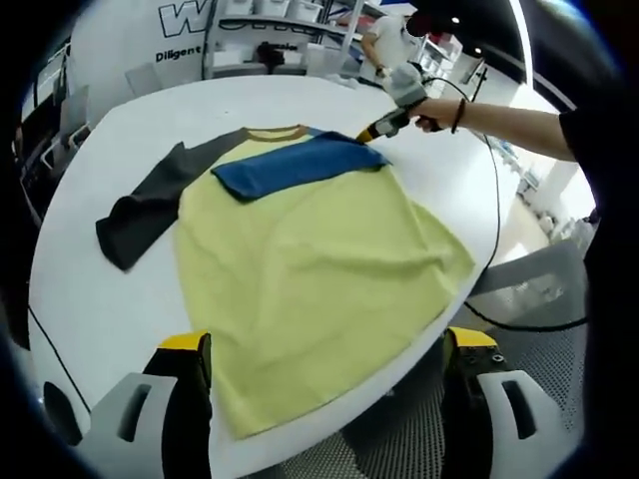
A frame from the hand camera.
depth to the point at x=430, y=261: 24.8 centimetres
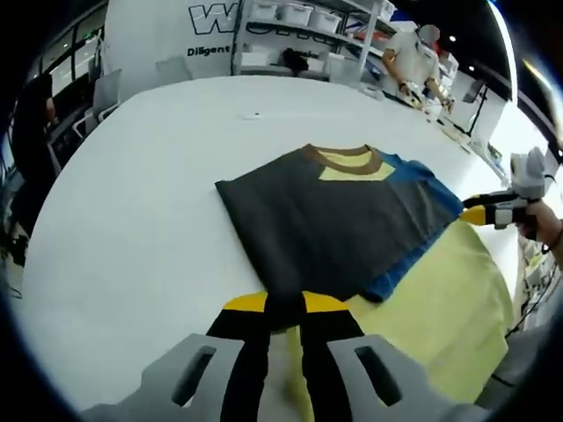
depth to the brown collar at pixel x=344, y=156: 25.8 centimetres
